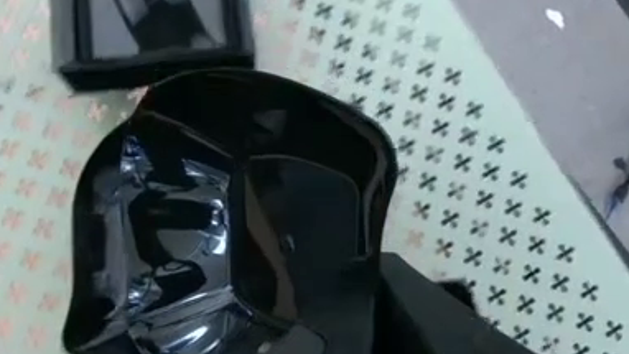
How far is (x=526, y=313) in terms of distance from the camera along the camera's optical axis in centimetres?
19.1

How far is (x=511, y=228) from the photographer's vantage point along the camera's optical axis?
0.651ft

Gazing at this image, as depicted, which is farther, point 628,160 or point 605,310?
point 628,160

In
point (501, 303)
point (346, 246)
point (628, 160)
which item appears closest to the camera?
point (346, 246)

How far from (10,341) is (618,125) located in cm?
147.7

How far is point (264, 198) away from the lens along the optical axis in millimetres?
127

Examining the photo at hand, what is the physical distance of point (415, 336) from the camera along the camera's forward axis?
7.4 centimetres

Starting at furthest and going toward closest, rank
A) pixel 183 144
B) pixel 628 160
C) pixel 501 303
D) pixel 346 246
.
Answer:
1. pixel 628 160
2. pixel 501 303
3. pixel 183 144
4. pixel 346 246

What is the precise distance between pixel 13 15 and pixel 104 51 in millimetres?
55

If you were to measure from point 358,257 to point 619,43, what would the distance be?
1.587 meters

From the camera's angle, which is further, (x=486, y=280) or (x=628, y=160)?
(x=628, y=160)

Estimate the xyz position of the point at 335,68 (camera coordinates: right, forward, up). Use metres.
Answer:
(0.008, 0.209, 0.042)

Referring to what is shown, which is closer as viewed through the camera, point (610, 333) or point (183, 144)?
point (183, 144)

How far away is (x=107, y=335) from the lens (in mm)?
139

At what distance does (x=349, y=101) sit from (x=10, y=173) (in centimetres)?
12.4

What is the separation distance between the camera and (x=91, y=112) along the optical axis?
0.193m

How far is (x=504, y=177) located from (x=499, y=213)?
15 millimetres

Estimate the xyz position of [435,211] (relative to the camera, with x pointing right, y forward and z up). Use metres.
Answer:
(0.045, 0.197, -0.013)

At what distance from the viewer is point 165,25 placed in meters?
0.181

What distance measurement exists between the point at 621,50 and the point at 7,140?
1.573m

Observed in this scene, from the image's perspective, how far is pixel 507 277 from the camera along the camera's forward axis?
193 millimetres

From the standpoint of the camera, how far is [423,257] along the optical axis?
19.2cm

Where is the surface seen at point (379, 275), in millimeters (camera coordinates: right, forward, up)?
(12, 94, -17)
